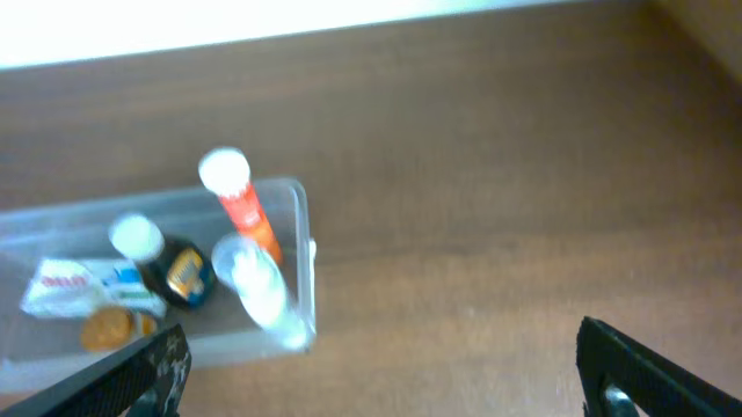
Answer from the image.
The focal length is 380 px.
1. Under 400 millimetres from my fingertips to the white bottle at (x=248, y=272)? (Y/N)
Y
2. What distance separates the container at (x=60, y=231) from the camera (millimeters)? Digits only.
348
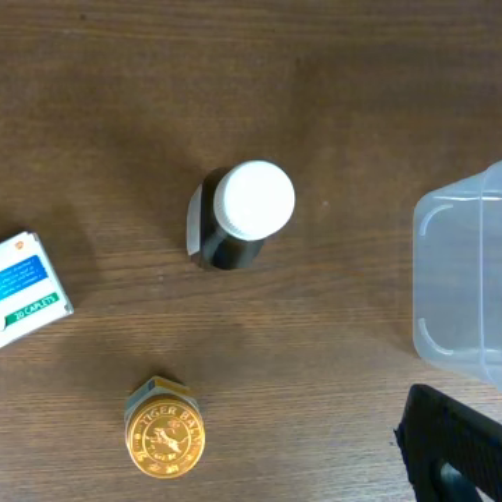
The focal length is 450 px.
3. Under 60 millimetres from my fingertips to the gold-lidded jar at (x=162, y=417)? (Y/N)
N
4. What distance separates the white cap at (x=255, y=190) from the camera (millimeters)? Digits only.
178
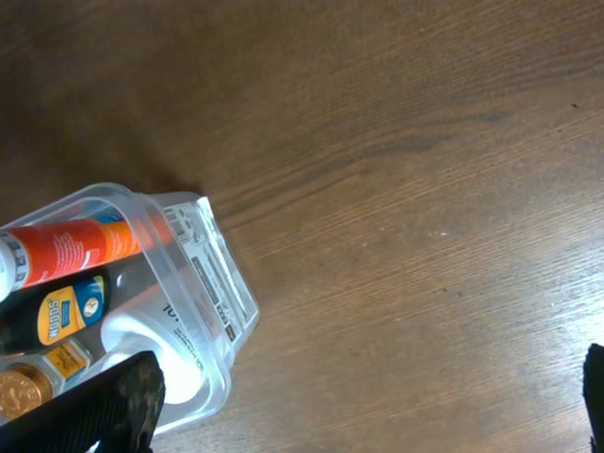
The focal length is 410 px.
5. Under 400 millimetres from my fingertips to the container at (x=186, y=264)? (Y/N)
Y
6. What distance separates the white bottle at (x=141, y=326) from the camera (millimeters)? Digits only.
209
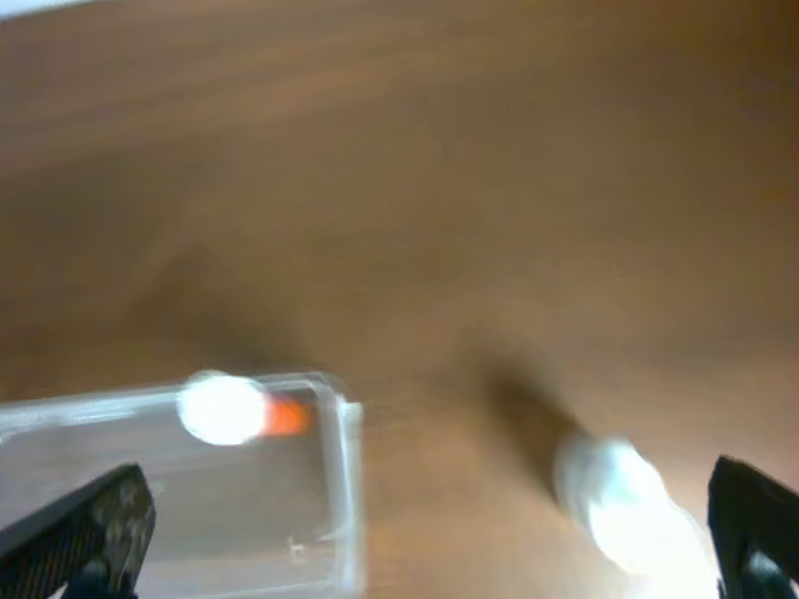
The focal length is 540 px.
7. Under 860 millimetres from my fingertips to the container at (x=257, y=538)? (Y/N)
Y
